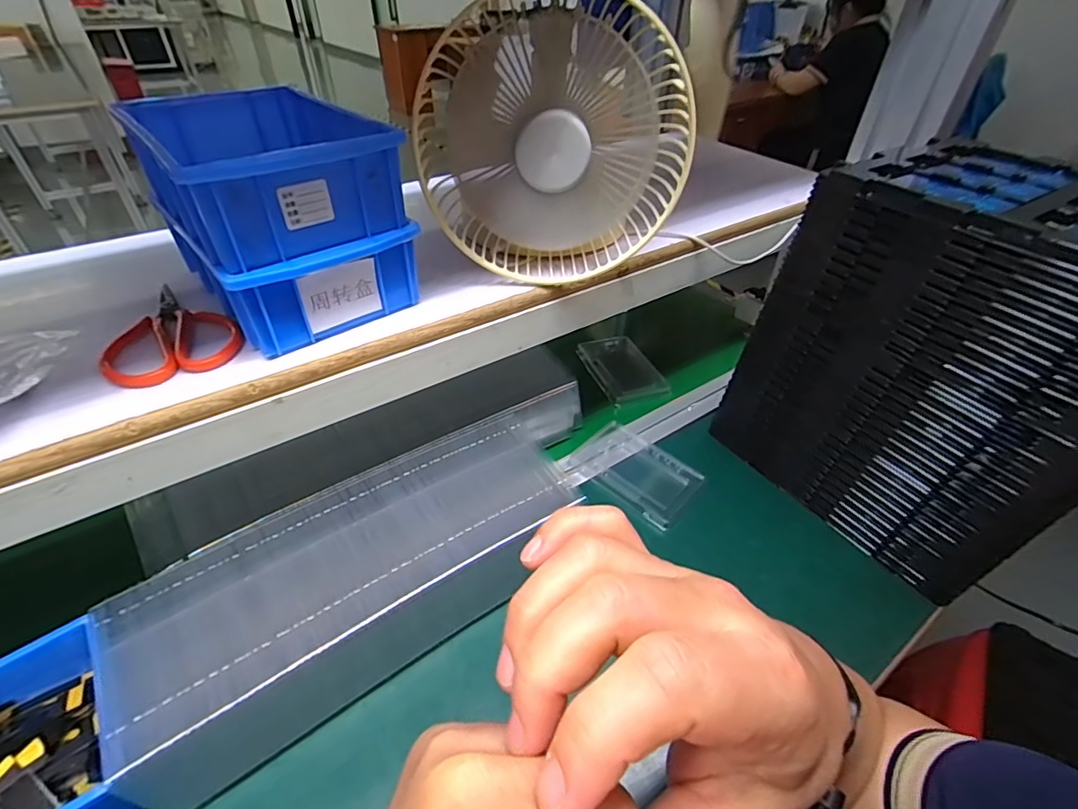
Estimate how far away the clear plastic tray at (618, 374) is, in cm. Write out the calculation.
Opposite edges: (577, 346), (670, 390)
Actual size: about 14.4 cm
Size in the image = sqrt((670 - 577)^2 + (390 - 346)^2) = 103 px
Focal length: about 510 px
Distance from the camera = focal length * actual size / size in the image = 510 * 14.4 / 103 = 71.3 cm
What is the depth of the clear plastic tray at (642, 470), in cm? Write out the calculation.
Opposite edges: (581, 445), (685, 505)
Actual size: about 13.6 cm
Size in the image = sqrt((685 - 581)^2 + (505 - 445)^2) = 120 px
Distance from the camera = focal length * actual size / size in the image = 510 * 13.6 / 120 = 57.8 cm
